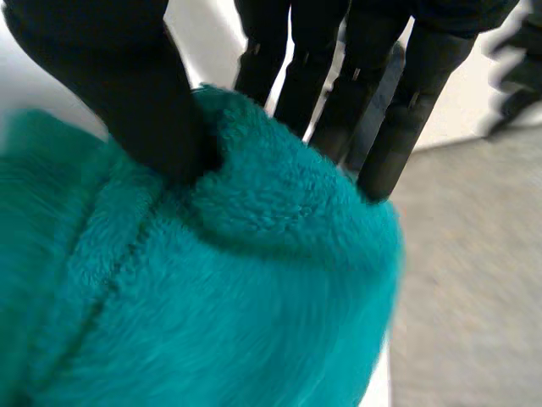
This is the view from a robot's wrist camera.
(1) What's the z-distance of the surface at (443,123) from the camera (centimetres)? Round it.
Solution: 80
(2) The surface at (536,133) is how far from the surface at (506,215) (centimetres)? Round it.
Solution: 23
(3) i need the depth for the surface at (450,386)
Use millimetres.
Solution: 581
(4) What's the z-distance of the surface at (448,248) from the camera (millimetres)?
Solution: 712
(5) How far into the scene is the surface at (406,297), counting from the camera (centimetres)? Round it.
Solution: 70
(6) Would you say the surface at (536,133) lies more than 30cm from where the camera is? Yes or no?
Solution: Yes
